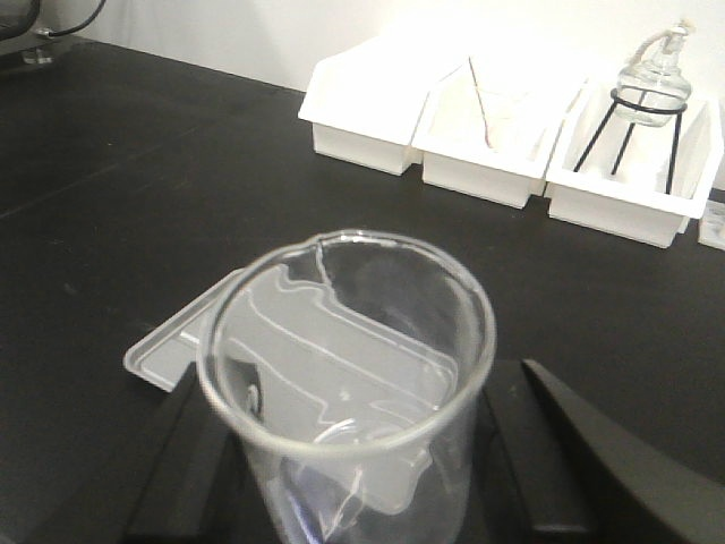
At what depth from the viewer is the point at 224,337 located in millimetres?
109

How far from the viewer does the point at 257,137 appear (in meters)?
0.79

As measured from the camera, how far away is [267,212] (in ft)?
2.04

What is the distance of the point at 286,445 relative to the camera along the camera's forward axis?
0.288 feet

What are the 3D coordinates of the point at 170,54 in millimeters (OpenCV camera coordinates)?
(-361, -374, 1066)

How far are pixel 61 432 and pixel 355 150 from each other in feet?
1.54

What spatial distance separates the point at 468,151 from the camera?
64.3 centimetres

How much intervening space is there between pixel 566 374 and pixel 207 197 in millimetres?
419

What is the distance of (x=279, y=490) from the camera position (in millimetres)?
98

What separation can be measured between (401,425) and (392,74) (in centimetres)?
79.1

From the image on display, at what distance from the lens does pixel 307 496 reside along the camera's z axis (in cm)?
9.6

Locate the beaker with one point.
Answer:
(344, 375)

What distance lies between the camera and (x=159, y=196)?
635 millimetres

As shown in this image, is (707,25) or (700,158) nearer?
(700,158)

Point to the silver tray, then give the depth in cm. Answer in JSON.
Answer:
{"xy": [170, 346], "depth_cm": 43.5}

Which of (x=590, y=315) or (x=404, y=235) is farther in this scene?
(x=404, y=235)

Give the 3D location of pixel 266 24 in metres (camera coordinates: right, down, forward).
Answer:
(-0.159, -0.382, 0.940)

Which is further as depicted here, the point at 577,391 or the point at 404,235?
the point at 404,235

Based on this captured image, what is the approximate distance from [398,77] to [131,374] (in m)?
0.61
